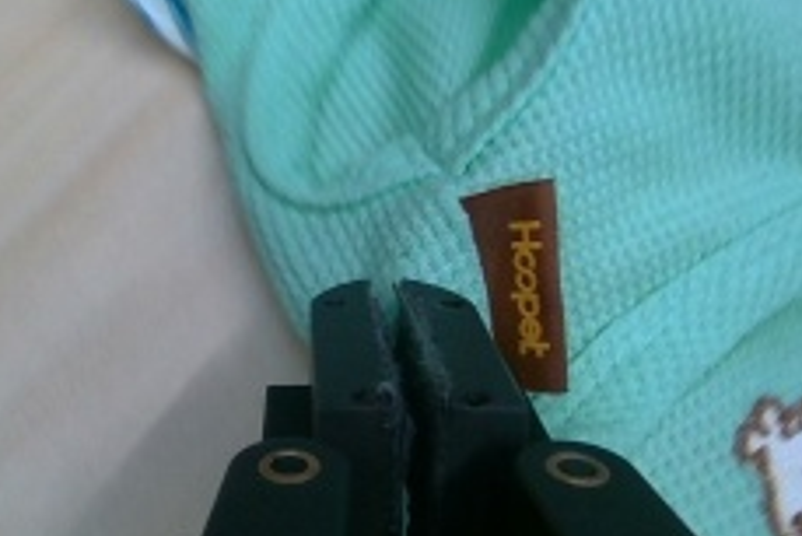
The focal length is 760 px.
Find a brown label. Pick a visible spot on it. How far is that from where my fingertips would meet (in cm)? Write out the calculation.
Where the fingertips would meet: at (383, 348), depth ≈ 11.4 cm
Brown label: at (513, 211), depth ≈ 10.6 cm
Ahead = object depth − fingertip depth = 10.6 − 11.4 = -0.8 cm
Right of the fingertips ≈ 1.7 cm
Down from the fingertips ≈ -2.0 cm
Straight-line distance = √(ahead² + right² + down²) = √((-0.8)² + 1.7² + (-2.0)²) = 2.7 cm
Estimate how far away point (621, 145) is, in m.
0.12
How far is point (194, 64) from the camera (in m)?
0.14
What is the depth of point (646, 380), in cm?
10.1
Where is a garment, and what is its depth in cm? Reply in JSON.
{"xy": [737, 54], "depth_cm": 12.3}
